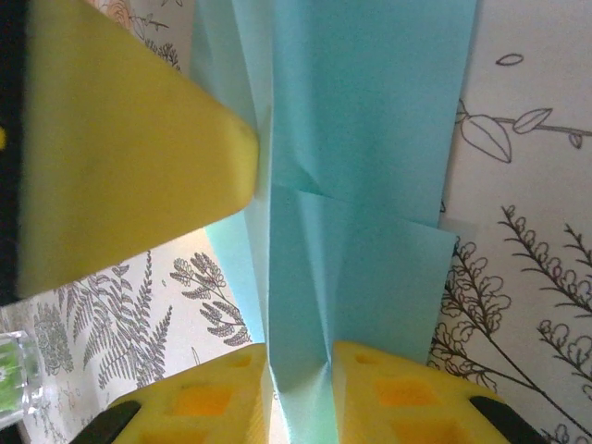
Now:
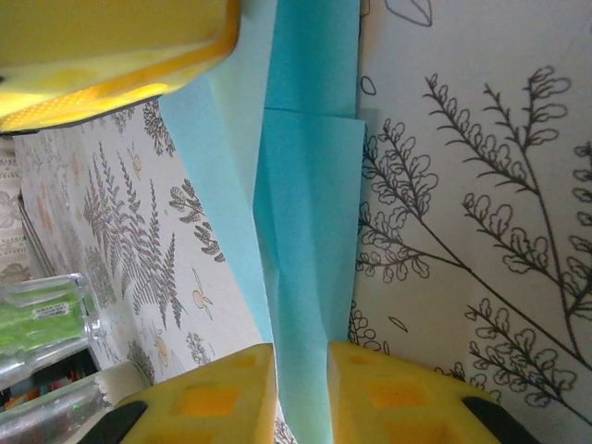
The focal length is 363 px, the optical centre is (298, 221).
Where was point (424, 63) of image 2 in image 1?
[501, 193]
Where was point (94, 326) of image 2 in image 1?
[35, 395]
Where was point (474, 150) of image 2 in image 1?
[553, 281]
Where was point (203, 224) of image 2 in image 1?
[213, 303]
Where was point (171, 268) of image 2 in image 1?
[161, 343]
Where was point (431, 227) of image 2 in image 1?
[501, 345]
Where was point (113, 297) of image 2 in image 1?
[69, 364]
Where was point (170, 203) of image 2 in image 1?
[172, 274]
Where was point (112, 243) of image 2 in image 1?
[80, 304]
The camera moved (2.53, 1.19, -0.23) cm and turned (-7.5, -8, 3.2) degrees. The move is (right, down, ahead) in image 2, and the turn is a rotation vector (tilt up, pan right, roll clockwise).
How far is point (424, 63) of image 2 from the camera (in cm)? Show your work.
In image 1: (501, 193)
Lens distortion: small
Corrected for the turn = (501, 193) rotated by (7.5, 8, -3.2) degrees = (576, 125)
Disparity in x = 576 - 424 = 152 px
Pixels from centre = 576 - 298 = 278 px
Depth = (focal length * move right - pixels from centre * move ahead) / disparity = (363 * 2.53 - 278 * (-0.23)) / 152 = (918.39 - (-63.94)) / 152 = 982.33 / 152 = 6.5 cm
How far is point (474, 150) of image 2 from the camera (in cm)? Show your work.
In image 1: (553, 281)
Lens distortion: small
Corrected for the turn = (553, 281) rotated by (7.5, 8, -3.2) degrees = (636, 220)
Disparity in x = 636 - 474 = 162 px
Pixels from centre = 636 - 298 = 338 px
Depth = (focal length * move right - pixels from centre * move ahead) / disparity = (363 * 2.53 - 338 * (-0.23)) / 162 = (918.39 - (-77.74)) / 162 = 996.13 / 162 = 6.1 cm
